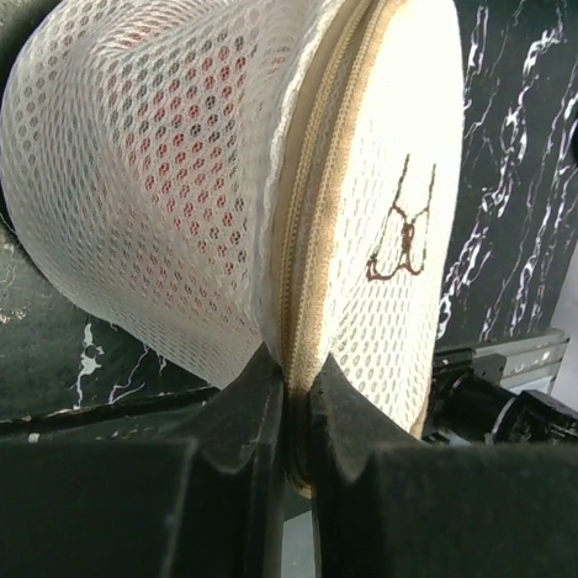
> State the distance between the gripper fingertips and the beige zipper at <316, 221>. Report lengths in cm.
4.8 cm.
